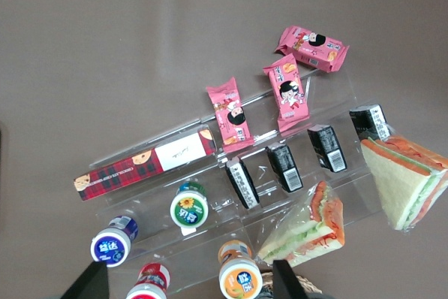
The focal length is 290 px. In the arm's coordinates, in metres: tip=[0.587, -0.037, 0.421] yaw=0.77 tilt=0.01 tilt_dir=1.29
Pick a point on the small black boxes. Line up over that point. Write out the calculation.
Small black boxes: pixel (284, 167)
Spot straight below the gripper: (206, 166)
Gap right in the image ≈ 0.120 m
Gap up in the image ≈ 0.010 m
Image right, in the arm's axes = (cos(yaw), sin(yaw)) = (cos(0.77), sin(0.77)) = (0.718, 0.696)
Image up, in the arm's axes = (-sin(yaw), cos(yaw)) = (-0.696, 0.718)
Move = gap right · image right + gap up · image up = 0.120 · (0.718, 0.696) + 0.010 · (-0.696, 0.718) = (0.079, 0.091) m
Goal = tip + move = (0.587, -0.037) + (0.079, 0.091) = (0.666, 0.054) m
Distance to move = √(0.079² + 0.091²) = 0.121 m
Already lined up (within 0.02 m)? 0.121 ≥ 0.02, so no
